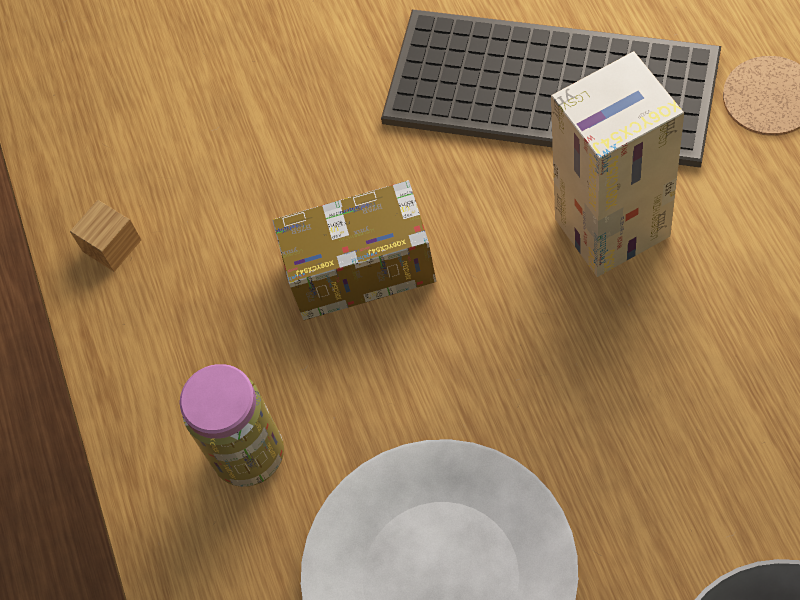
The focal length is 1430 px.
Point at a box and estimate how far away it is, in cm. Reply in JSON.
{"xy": [615, 162], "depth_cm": 111.3}
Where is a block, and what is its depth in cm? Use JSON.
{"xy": [105, 235], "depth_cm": 129.9}
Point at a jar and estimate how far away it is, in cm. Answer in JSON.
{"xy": [231, 425], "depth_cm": 110.8}
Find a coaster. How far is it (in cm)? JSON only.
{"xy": [764, 95], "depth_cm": 132.9}
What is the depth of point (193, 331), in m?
1.29
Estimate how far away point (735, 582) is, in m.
1.06
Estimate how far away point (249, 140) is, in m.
1.38
